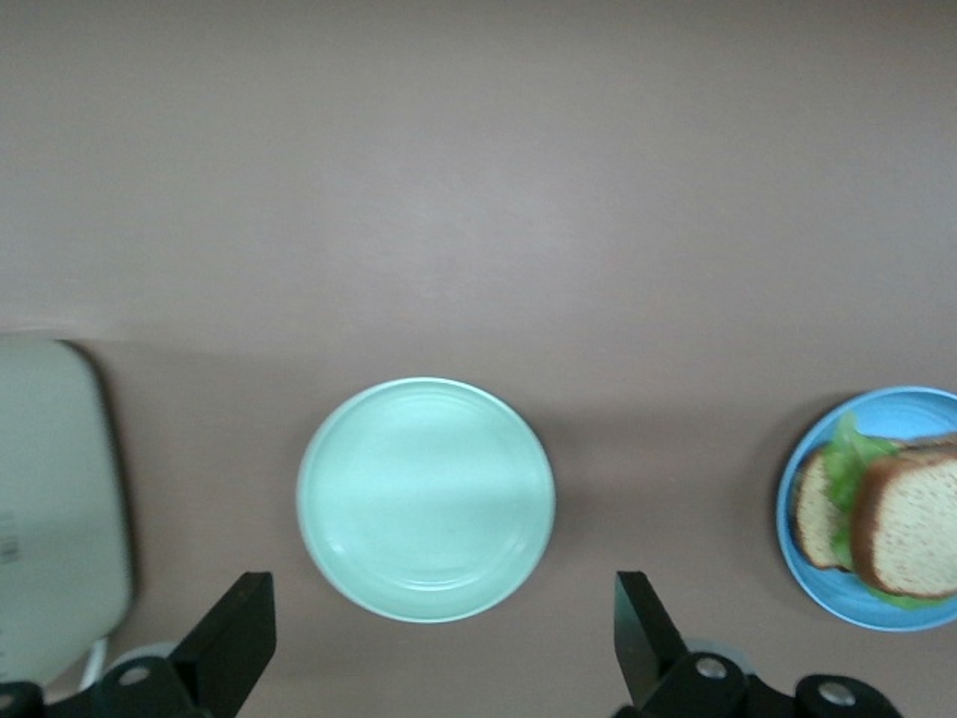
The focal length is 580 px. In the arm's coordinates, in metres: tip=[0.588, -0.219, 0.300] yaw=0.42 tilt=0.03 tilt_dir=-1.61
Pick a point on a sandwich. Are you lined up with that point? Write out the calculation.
Sandwich: pixel (911, 521)
Going straight down, the gripper lands at: (475, 401)
Error right in the image ~ 0.310 m
Error up in the image ~ -0.083 m
Image right, in the arm's axes = (cos(yaw), sin(yaw)) = (cos(0.42), sin(0.42)) = (0.913, 0.408)
Image up, in the arm's axes = (-sin(yaw), cos(yaw)) = (-0.408, 0.913)
Move = error right * image right + error up * image up = 0.310 * (0.913, 0.408) + (-0.083) * (-0.408, 0.913) = (0.317, 0.051) m
Goal = tip + move = (0.588, -0.219) + (0.317, 0.051) = (0.905, -0.168) m
Length of the move = sqrt(0.317**2 + 0.051**2) = 0.321 m
Lined up (within 0.02 m)? 0.321 >= 0.02, so no
